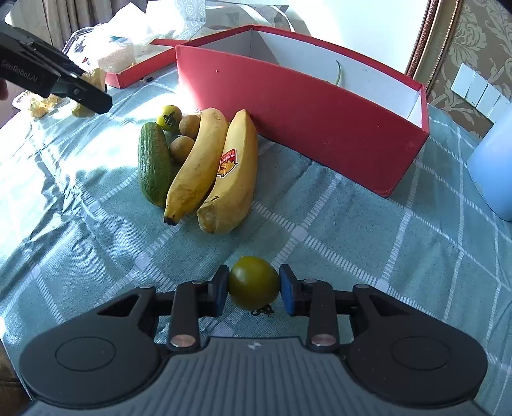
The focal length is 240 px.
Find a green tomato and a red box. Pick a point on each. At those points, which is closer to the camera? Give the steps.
Green tomato: at (253, 286), depth: about 12.7 cm
Red box: at (320, 134), depth: about 23.2 cm
Comparison: 12.7 < 23.2
Answer: green tomato
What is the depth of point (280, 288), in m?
0.13
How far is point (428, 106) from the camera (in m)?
0.41
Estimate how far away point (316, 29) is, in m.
0.59
